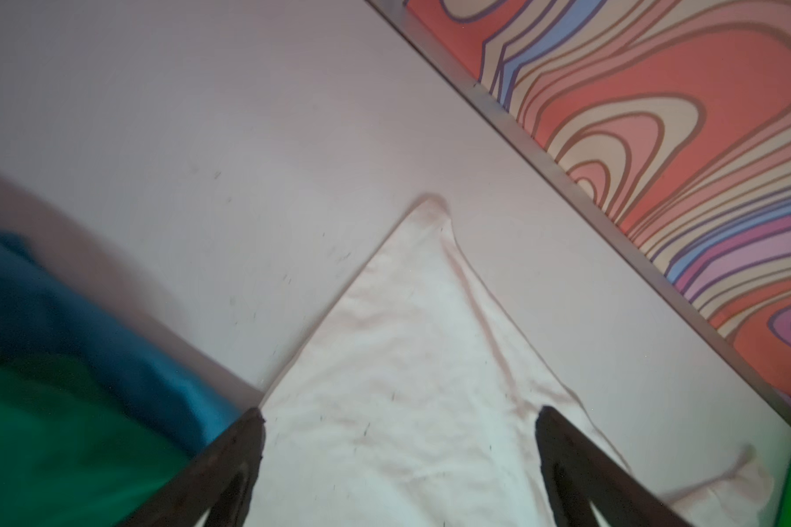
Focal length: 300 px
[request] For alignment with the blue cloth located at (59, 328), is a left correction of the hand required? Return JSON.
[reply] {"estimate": true}
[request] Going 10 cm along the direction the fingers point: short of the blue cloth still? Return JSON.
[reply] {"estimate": false}
